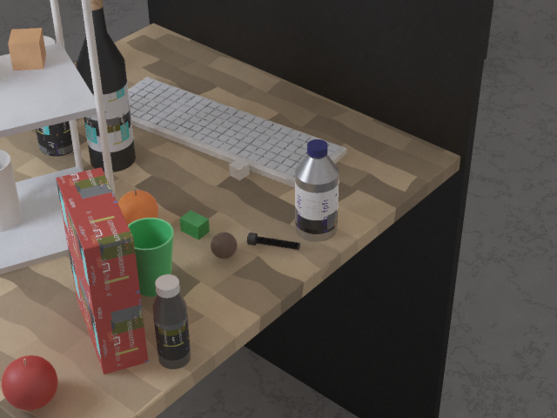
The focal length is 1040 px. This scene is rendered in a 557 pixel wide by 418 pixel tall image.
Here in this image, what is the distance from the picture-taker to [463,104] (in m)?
1.699

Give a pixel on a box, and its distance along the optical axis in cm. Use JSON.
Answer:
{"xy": [104, 269], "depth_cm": 126.7}

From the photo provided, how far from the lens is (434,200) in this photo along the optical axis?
6.065 feet

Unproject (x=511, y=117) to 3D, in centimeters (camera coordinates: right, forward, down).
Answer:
(73.7, 330.3, -29.1)

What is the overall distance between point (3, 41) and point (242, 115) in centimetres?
214.8

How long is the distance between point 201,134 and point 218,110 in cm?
8.3

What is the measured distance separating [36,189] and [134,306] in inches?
17.35

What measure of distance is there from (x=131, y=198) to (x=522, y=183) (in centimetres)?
172.1

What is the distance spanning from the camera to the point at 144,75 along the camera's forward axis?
6.488 ft

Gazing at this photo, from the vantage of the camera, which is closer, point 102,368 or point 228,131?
point 102,368

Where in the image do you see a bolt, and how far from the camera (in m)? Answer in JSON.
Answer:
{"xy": [271, 241], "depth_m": 1.563}

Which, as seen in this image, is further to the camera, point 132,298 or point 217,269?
point 217,269

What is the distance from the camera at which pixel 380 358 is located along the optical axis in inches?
85.62

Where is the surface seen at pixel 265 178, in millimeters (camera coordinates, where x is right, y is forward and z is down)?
(-22, 1711, -49)

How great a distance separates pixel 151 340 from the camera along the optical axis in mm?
1418

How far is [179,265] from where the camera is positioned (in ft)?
5.059

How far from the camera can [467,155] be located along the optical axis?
1.753 meters

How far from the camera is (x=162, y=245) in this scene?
4.689ft
